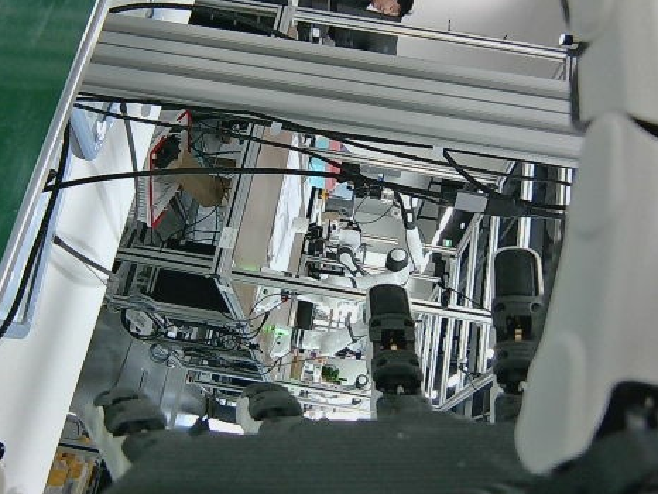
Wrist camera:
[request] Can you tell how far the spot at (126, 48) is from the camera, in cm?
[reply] Estimated at 51.1cm.
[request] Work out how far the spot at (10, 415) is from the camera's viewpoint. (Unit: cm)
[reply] I'd say 87.0cm.
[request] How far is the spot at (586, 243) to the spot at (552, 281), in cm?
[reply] roughly 1.0cm
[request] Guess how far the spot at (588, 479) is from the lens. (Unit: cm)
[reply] Roughly 7.6cm.
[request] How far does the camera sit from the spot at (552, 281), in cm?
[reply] Depth: 9.2cm.
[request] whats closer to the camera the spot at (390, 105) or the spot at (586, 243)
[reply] Looks like the spot at (586, 243).
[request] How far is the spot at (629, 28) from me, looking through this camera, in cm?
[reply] Around 8.8cm.
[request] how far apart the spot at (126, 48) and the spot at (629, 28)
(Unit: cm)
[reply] That's roughly 48.4cm.
